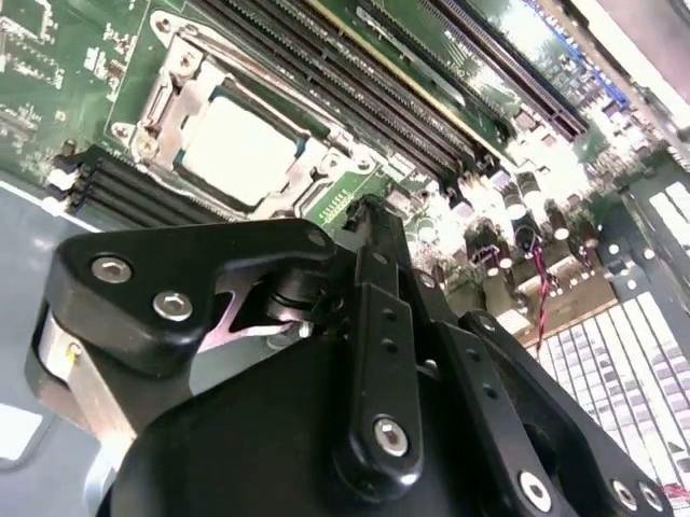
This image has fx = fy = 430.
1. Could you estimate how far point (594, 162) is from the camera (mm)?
180 millimeters
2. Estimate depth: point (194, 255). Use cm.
9 centimeters
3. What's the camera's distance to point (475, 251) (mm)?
210 millimeters
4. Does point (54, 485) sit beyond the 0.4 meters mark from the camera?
no
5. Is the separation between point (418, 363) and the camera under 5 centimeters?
no
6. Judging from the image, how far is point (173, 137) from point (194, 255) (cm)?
12 centimeters
